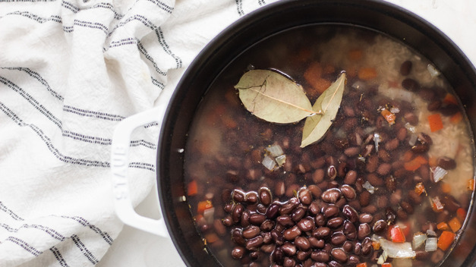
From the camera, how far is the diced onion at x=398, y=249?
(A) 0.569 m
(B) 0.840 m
A
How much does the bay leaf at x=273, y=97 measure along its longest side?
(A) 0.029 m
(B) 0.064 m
B
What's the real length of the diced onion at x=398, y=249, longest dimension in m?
0.029 m
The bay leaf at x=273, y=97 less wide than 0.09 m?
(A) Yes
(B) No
A
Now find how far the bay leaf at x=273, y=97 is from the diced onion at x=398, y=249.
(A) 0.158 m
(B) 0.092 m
A
